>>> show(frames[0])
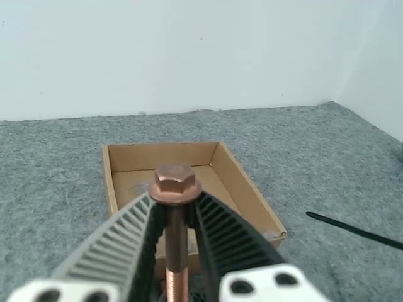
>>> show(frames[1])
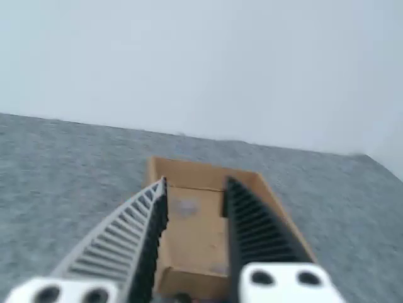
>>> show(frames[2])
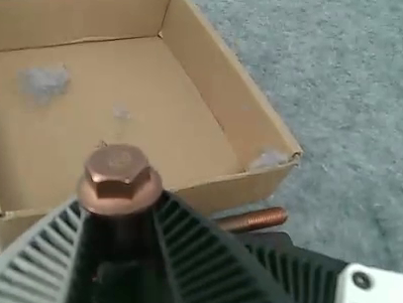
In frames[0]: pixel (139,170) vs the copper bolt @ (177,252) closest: copper bolt @ (177,252)
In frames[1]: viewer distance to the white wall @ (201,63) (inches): 17
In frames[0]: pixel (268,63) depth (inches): 22
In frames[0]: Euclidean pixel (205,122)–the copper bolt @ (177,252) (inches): 15
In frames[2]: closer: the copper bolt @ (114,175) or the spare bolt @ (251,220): copper bolt
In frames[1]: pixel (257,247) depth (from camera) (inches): 3
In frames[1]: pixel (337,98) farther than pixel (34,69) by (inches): 9
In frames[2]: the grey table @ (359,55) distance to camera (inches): 15
